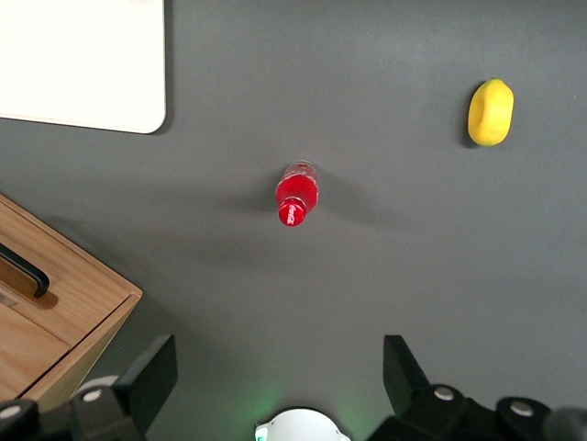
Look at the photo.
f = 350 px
What is the depth value of the point at column 101, row 159?
A) 78 cm B) 109 cm C) 55 cm
C) 55 cm
Tell me how far into the scene the point at column 67, row 188 sits, measured from the camera.
A) 92 cm B) 22 cm C) 57 cm D) 36 cm
C) 57 cm
Seen from the camera, which is farther off, the point at column 507, row 340 or the point at column 567, row 52?
A) the point at column 507, row 340 B) the point at column 567, row 52
A) the point at column 507, row 340
Let me know the depth of the point at column 368, row 25.
A) 33 cm B) 47 cm
B) 47 cm
From the camera, how far is the point at column 64, row 369?
A) 43 cm B) 18 cm C) 28 cm D) 12 cm
A) 43 cm
From this vantage point, how far off is the point at column 235, row 49?
A) 15 cm B) 27 cm C) 49 cm
C) 49 cm
